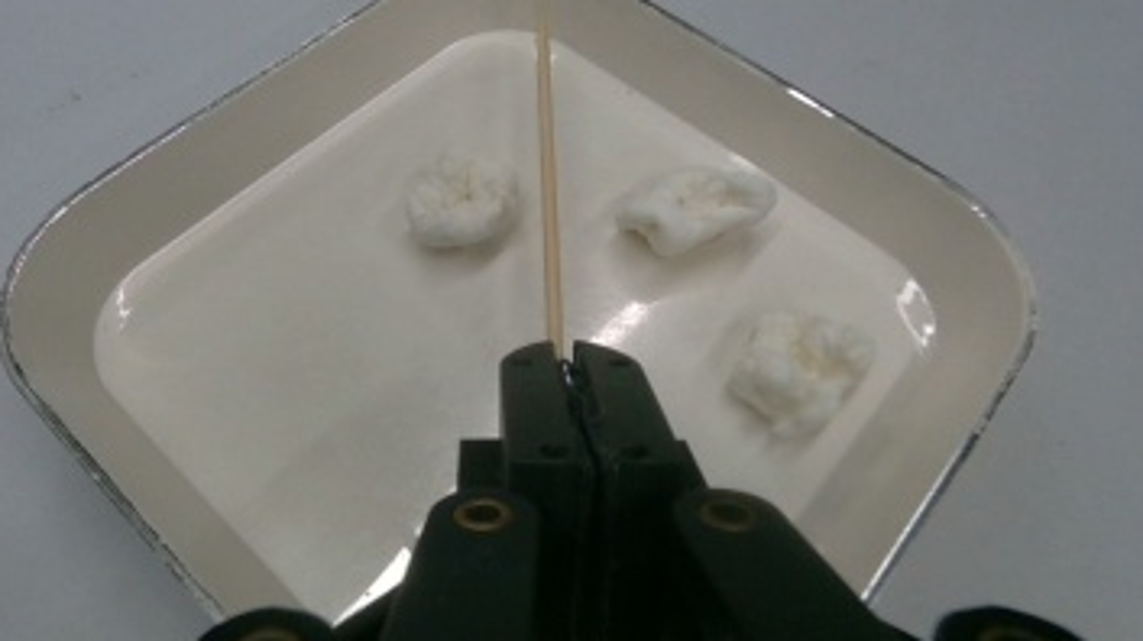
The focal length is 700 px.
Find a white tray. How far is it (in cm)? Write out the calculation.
Position in the image: (257, 351)
Edge pixels: (0, 312), (1022, 268)
Apparent span = √((1022 − 0)² + (312 − 268)²) = 1023 px
Physical span ≈ 18.6 cm
Distance = focal length × physical span ÷ apparent span = 700 × 18.6 ÷ 1023 = 12.7 cm
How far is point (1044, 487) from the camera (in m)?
0.131
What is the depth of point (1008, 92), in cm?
17.9
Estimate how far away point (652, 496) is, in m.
0.077
